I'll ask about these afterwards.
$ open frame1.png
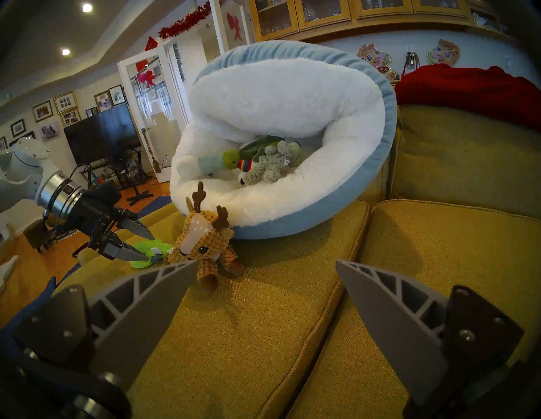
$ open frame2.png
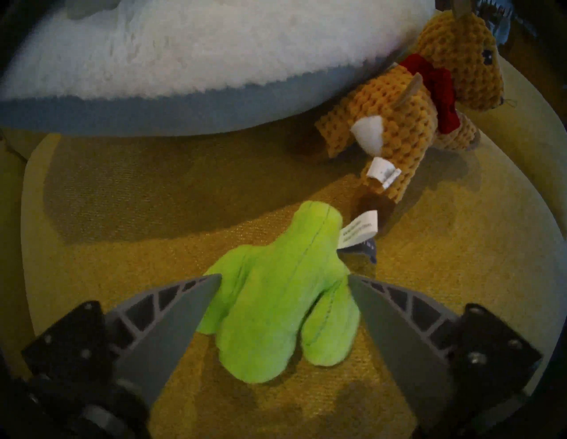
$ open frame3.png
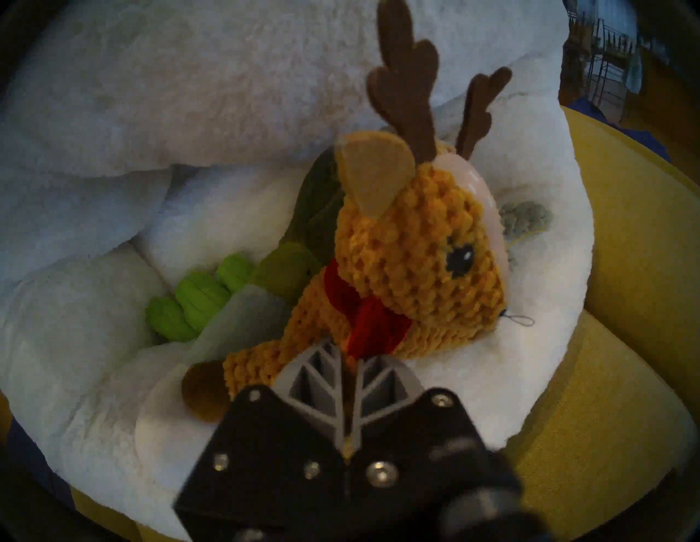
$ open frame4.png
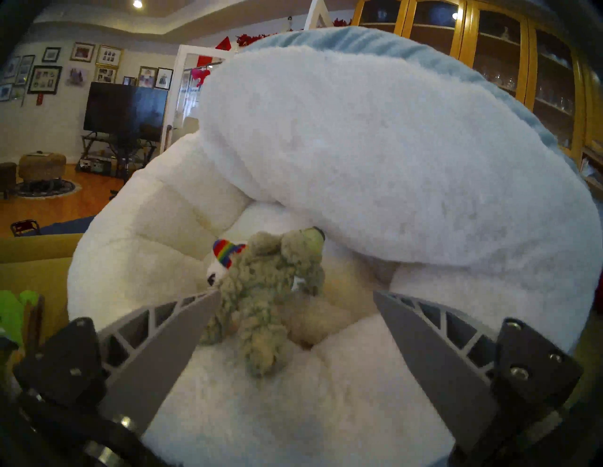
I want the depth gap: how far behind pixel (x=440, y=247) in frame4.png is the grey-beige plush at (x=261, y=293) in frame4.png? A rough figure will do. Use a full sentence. Relative to the camera, the grey-beige plush at (x=261, y=293) in frame4.png is deeper than pixel (x=440, y=247) in frame4.png by 3 centimetres.
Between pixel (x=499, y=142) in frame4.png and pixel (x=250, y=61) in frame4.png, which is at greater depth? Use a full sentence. Of the pair pixel (x=499, y=142) in frame4.png and pixel (x=250, y=61) in frame4.png, the one farther out is pixel (x=250, y=61) in frame4.png.
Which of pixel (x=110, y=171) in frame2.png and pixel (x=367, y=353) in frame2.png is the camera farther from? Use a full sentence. Seen from the camera, of pixel (x=110, y=171) in frame2.png and pixel (x=367, y=353) in frame2.png the further one is pixel (x=110, y=171) in frame2.png.
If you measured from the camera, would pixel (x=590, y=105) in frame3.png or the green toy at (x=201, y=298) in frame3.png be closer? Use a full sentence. Checking pixel (x=590, y=105) in frame3.png against the green toy at (x=201, y=298) in frame3.png, the one with less depth is the green toy at (x=201, y=298) in frame3.png.
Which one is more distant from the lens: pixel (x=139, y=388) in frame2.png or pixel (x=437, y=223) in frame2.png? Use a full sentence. In terms of distance to the camera, between pixel (x=139, y=388) in frame2.png and pixel (x=437, y=223) in frame2.png the larger belongs to pixel (x=437, y=223) in frame2.png.
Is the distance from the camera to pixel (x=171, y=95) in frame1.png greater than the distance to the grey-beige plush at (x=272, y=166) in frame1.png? yes
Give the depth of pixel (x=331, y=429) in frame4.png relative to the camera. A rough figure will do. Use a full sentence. Pixel (x=331, y=429) in frame4.png is at a depth of 9 centimetres.
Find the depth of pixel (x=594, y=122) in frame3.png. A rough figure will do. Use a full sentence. Pixel (x=594, y=122) in frame3.png lies at roughly 55 centimetres from the camera.
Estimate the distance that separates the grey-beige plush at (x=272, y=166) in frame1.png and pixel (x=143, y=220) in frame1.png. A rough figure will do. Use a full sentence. The estimated distance from pixel (x=143, y=220) in frame1.png to the grey-beige plush at (x=272, y=166) in frame1.png is 58 centimetres.
